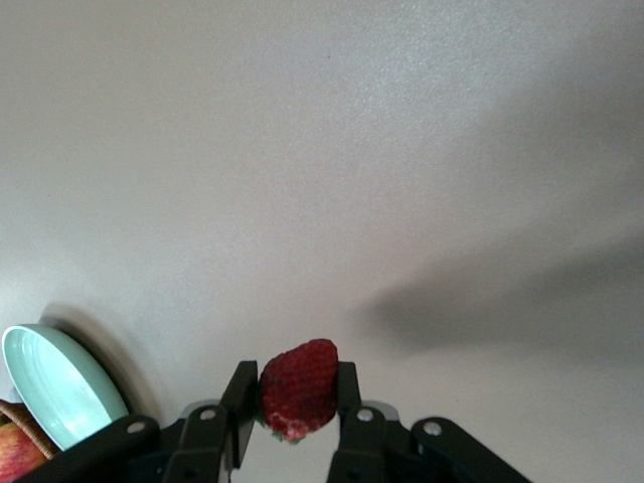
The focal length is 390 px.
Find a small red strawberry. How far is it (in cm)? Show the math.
Position in the image: (298, 401)
Opposite edges: (298, 347), (298, 439)
Size in the image = 439 - 347 = 92 px
Physical size ~ 3.3 cm
Depth = focal length * physical size / size in the image = 390 * 3.3 / 92 = 14.0 cm
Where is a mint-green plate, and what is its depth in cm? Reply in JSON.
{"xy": [72, 397], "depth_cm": 42.5}
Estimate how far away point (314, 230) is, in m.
0.20
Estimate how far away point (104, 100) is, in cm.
24.5
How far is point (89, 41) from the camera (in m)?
0.23
